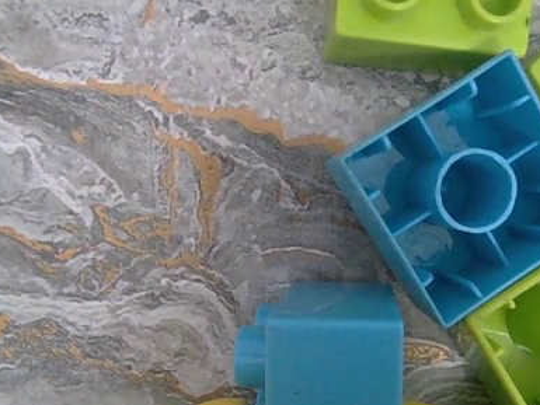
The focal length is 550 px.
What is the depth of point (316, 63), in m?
0.10
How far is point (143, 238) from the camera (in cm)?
10.4
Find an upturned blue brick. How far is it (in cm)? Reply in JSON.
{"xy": [469, 205], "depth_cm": 9.5}
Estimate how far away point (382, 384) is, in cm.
7.7
